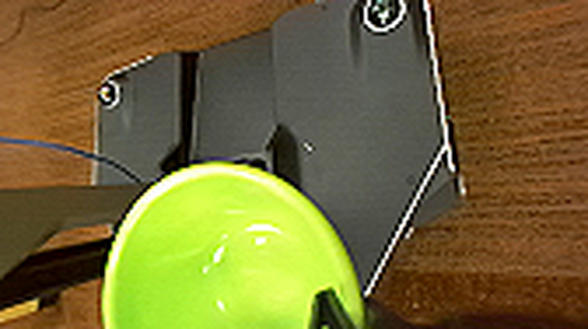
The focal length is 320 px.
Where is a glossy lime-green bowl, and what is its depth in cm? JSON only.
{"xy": [232, 257], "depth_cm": 15.7}
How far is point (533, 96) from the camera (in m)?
0.527
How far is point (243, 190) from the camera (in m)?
0.141
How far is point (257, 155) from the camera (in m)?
0.482
